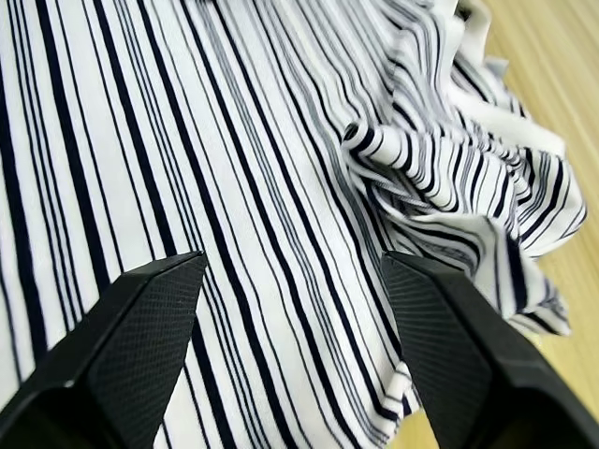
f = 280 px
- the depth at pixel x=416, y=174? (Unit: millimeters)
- 151 millimeters
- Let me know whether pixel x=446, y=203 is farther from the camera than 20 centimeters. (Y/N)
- N
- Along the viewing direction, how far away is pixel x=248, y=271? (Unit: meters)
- 0.14 meters
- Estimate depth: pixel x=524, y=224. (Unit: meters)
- 0.18 meters
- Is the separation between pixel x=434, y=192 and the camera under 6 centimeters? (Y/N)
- N
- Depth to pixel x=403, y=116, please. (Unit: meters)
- 0.17 meters
